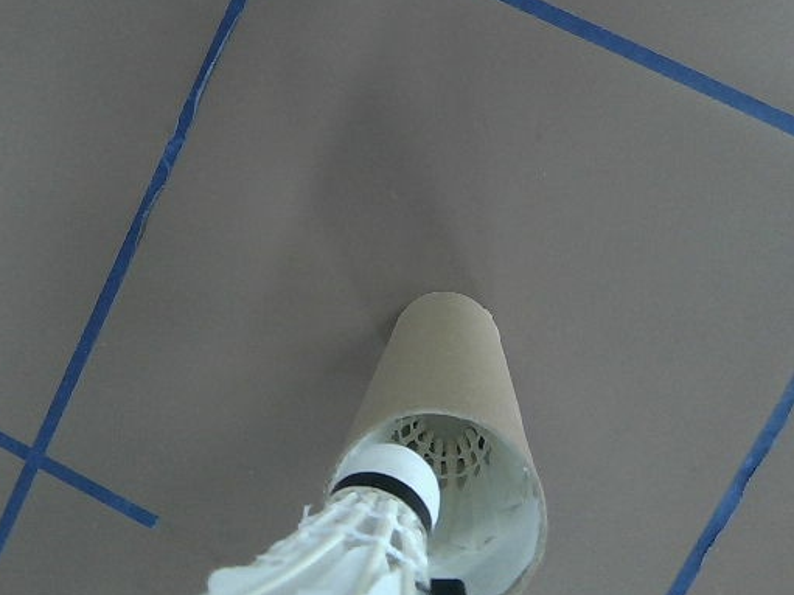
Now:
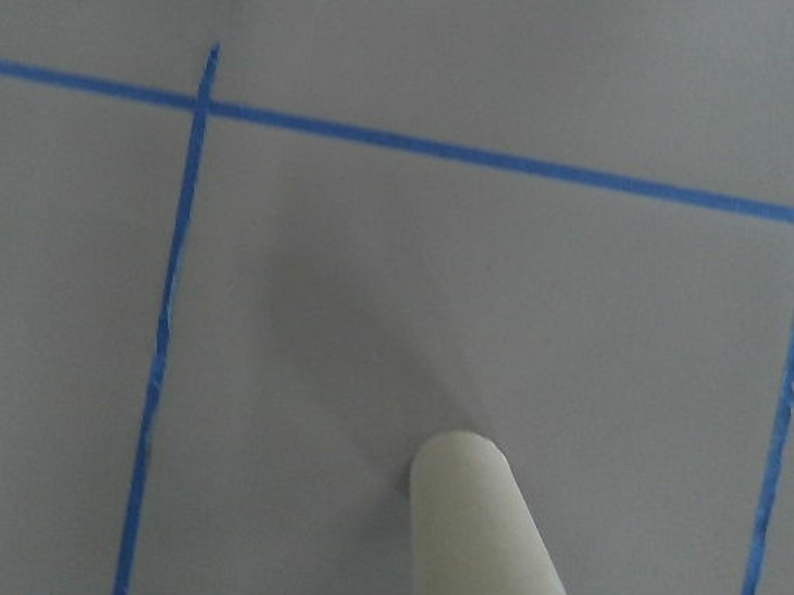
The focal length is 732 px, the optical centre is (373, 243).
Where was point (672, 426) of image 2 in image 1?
[682, 350]
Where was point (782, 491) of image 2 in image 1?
[778, 448]
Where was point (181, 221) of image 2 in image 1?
[234, 6]
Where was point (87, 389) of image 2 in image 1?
[100, 154]
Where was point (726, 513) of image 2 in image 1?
[712, 454]
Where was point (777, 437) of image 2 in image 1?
[791, 392]
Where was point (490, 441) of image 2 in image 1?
[487, 312]
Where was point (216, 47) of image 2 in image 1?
out of view
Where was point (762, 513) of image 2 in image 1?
[749, 464]
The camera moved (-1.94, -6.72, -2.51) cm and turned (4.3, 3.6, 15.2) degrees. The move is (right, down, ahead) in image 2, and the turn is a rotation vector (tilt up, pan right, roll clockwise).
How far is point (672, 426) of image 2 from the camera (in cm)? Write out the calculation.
In image 1: (682, 350)
Lens distortion: small
With the camera's turn undone = (682, 350) rotated by (-4.3, -3.6, -15.2) degrees = (656, 325)
Parallax in y = 325 − 426 = -101 px
Pixels from centre = 325 − 243 = 82 px
Depth = (focal length × move down − pixels from centre × move ahead) ÷ parallax = (732 × (-6.72) − 82 × (-2.51)) ÷ (-101) = (-4919.04 − (-205.82)) ÷ (-101) = -4713.22 ÷ (-101) = 46.7 cm
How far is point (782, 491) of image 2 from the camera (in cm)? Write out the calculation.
In image 1: (778, 448)
Lens distortion: small
With the camera's turn undone = (778, 448) rotated by (-4.3, -3.6, -15.2) degrees = (772, 393)
Parallax in y = 393 − 491 = -98 px
Pixels from centre = 393 − 243 = 150 px
Depth = (focal length × move down − pixels from centre × move ahead) ÷ parallax = (732 × (-6.72) − 150 × (-2.51)) ÷ (-98) = (-4919.04 − (-376.5)) ÷ (-98) = -4542.54 ÷ (-98) = 46.4 cm
